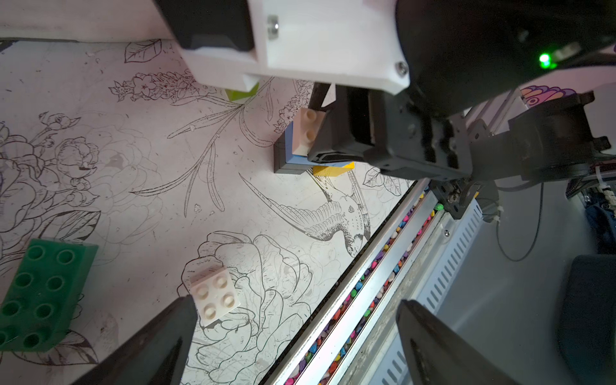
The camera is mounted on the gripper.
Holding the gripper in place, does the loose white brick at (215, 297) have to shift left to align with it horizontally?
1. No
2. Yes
1.
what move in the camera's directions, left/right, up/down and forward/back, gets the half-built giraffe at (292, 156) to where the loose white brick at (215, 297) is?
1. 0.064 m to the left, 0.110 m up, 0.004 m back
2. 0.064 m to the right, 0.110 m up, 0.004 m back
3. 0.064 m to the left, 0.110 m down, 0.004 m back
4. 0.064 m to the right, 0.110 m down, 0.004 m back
3.
